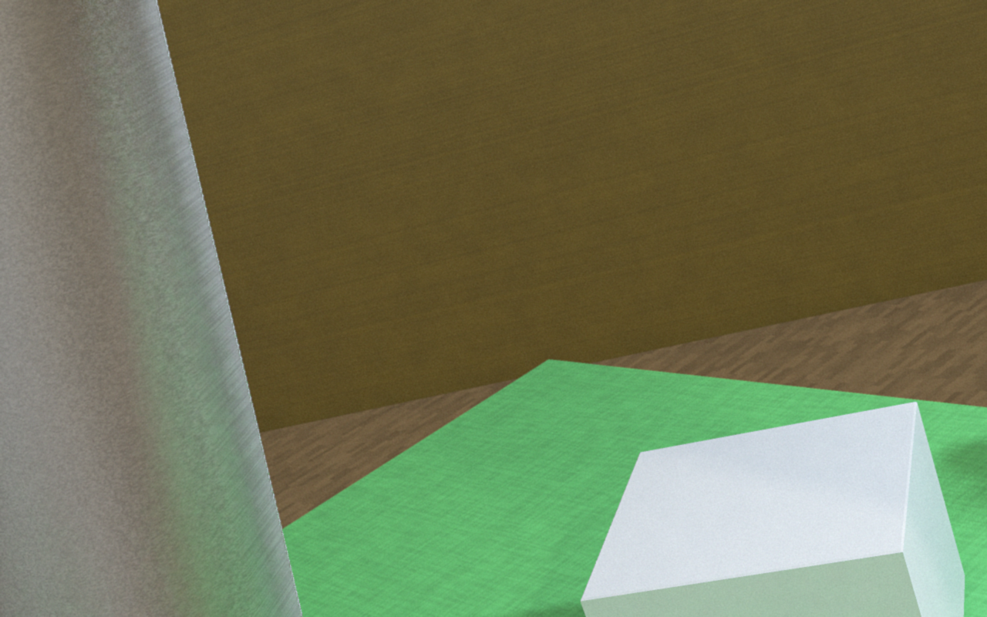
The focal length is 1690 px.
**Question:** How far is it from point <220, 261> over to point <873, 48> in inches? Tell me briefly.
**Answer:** Roughly 60.2 inches in a straight line.

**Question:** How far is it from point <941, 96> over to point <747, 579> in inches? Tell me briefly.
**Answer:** Roughly 109.7 inches in a straight line.

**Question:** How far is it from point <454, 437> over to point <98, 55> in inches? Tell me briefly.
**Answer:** Roughly 36.4 inches in a straight line.

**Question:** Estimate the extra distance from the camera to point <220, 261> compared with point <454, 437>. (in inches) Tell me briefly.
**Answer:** The gap is 105.4 inches.

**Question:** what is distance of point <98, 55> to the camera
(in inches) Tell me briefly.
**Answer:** It's 11.0 inches away.

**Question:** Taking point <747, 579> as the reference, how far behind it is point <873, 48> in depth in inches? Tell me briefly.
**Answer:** Around 103.3 inches, I think.

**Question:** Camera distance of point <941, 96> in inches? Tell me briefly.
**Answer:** The depth is 130.4 inches.

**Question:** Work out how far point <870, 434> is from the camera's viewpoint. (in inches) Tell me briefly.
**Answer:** I'd estimate 30.1 inches.

